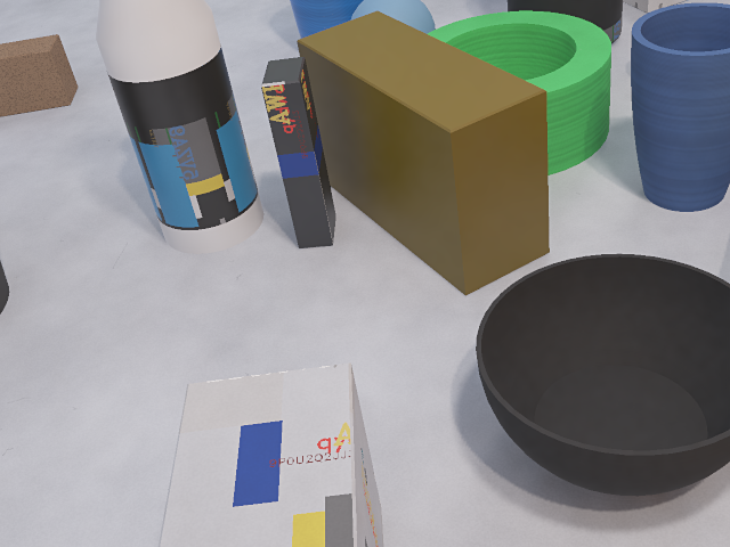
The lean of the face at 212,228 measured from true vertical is 1°.
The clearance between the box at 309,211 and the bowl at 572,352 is 12.7 cm.
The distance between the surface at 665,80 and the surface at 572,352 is 12.8 cm.
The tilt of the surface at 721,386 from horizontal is 55°.
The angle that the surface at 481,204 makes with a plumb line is 0°.
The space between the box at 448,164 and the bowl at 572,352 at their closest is 5.0 cm.
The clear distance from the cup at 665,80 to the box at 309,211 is 14.7 cm.
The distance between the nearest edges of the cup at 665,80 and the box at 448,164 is 5.4 cm.
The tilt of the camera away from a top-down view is 53°.
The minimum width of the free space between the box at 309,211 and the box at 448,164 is 1.2 cm.
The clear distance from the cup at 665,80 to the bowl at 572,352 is 8.9 cm.
